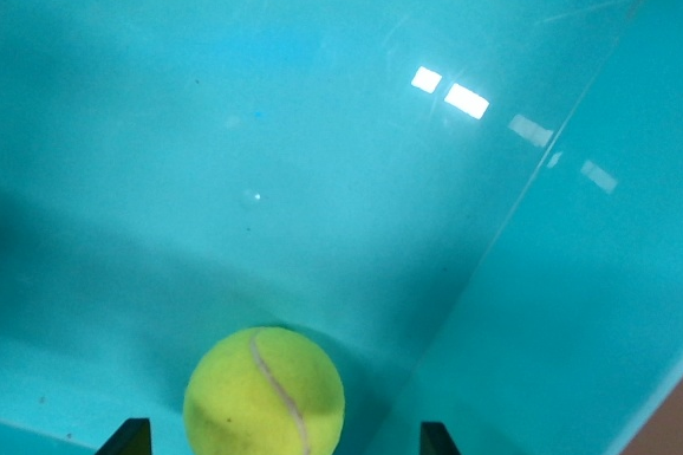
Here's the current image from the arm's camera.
right of the claw: the blue bin at [433, 177]? Write 1 for yes and 0 for no. Answer: 1
Shift needed to aim at the yellow-green tennis ball at [265, 402], excluding any forward motion? Answer: left by 0.9 centimeters; up by 1.0 centimeters
How deep is the blue bin at [433, 177] relative to the fingertips, in the gripper's pointing direction? Answer: around 3.8 centimeters
How far is the blue bin at [433, 177] displaced vertically from the end effector's aim, in the end effector frame? Answer: up by 9.3 centimeters
